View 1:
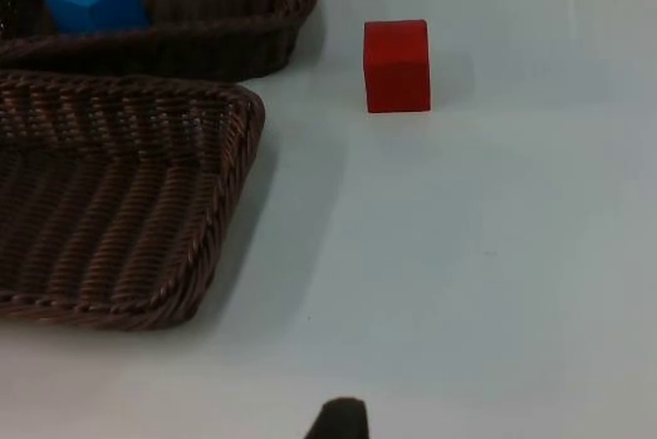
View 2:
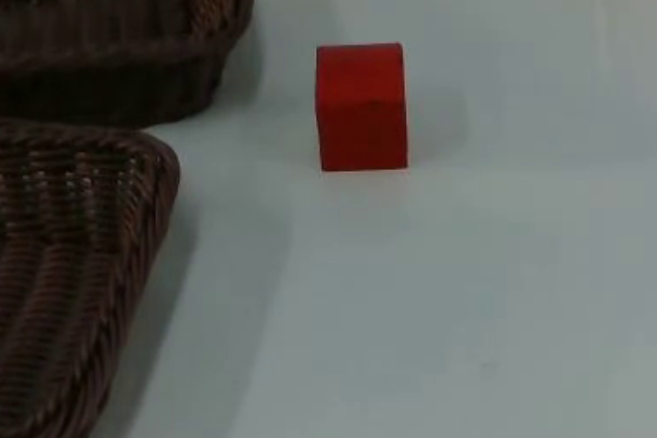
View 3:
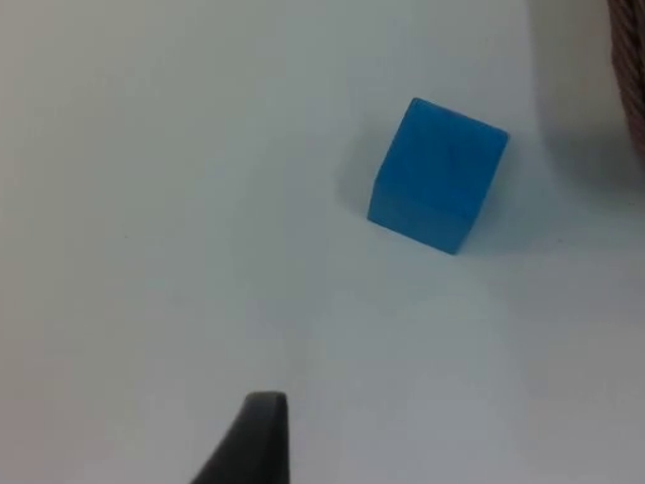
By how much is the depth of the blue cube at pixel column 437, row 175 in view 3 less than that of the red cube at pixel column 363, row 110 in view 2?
0.205 metres
